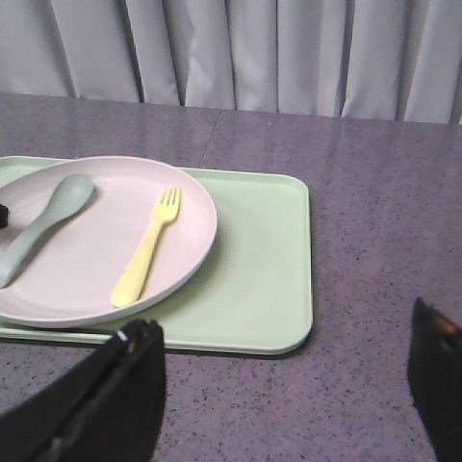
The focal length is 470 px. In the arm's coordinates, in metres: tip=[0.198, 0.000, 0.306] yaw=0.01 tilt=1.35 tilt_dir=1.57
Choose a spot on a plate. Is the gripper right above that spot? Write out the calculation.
Plate: at (62, 291)
Spot straight below the gripper: below the image
Gap right in the image: about -0.179 m
Gap up in the image: about 0.223 m
Image right, in the arm's axes = (cos(yaw), sin(yaw)) = (cos(0.01), sin(0.01)) = (1.000, 0.010)
Image up, in the arm's axes = (-sin(yaw), cos(yaw)) = (-0.010, 1.000)
Move = gap right * image right + gap up * image up = -0.179 * (1.000, 0.010) + 0.223 * (-0.010, 1.000) = (-0.181, 0.221) m
New position = tip + move = (0.198, 0.000) + (-0.181, 0.221) = (0.017, 0.221) m
Distance to move = sqrt((-0.181)^2 + 0.221^2) = 0.286 m
Lined up (within 0.02 m)? 0.286 >= 0.02, so no
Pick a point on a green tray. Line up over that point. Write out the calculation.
Green tray: at (245, 302)
Spot straight below the gripper: below the image
Gap right in the image: about -0.025 m
Gap up in the image: about 0.219 m
Image right, in the arm's axes = (cos(yaw), sin(yaw)) = (cos(0.01), sin(0.01)) = (1.000, 0.010)
Image up, in the arm's axes = (-sin(yaw), cos(yaw)) = (-0.010, 1.000)
Move = gap right * image right + gap up * image up = -0.025 * (1.000, 0.010) + 0.219 * (-0.010, 1.000) = (-0.027, 0.219) m
New position = tip + move = (0.198, 0.000) + (-0.027, 0.219) = (0.171, 0.219) m
Distance to move = sqrt((-0.027)^2 + 0.219^2) = 0.221 m
Lined up before moving (within 0.02 m)? 0.221 >= 0.02, so no
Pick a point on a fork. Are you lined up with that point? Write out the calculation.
Fork: at (128, 288)
Spot straight below the gripper: below the image
Gap right in the image: about -0.123 m
Gap up in the image: about 0.222 m
Image right, in the arm's axes = (cos(yaw), sin(yaw)) = (cos(0.01), sin(0.01)) = (1.000, 0.010)
Image up, in the arm's axes = (-sin(yaw), cos(yaw)) = (-0.010, 1.000)
Move = gap right * image right + gap up * image up = -0.123 * (1.000, 0.010) + 0.222 * (-0.010, 1.000) = (-0.125, 0.221) m
New position = tip + move = (0.198, 0.000) + (-0.125, 0.221) = (0.073, 0.221) m
Distance to move = sqrt((-0.125)^2 + 0.221^2) = 0.254 m
Lined up (within 0.02 m)? 0.254 >= 0.02, so no
